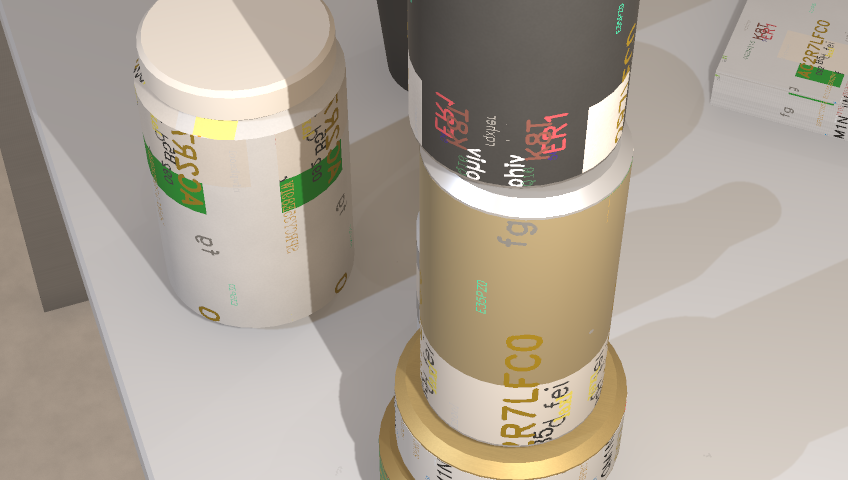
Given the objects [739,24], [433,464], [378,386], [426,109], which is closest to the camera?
[426,109]

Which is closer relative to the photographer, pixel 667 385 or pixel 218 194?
pixel 218 194

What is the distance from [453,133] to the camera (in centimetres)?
45.4

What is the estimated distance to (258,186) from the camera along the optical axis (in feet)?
2.011

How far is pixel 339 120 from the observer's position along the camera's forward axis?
624 millimetres

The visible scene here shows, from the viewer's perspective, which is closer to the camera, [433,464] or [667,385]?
[433,464]

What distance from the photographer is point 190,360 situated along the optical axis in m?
0.669

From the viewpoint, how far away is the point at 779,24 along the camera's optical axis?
79.0cm

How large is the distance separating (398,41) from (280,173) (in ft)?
0.564

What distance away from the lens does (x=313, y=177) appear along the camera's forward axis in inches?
24.58

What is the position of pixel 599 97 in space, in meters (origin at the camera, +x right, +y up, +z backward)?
(0.050, 0.040, -0.446)

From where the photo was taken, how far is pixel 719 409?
0.651 meters

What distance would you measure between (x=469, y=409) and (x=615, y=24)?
16.3 cm

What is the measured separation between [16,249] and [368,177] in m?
1.266

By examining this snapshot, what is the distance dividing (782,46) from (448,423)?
32.4 centimetres

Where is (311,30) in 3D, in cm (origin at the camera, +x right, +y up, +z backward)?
(-4.3, 8.1, -60.7)

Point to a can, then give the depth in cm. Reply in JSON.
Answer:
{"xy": [518, 298], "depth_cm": 49.0}

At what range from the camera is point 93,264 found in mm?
707
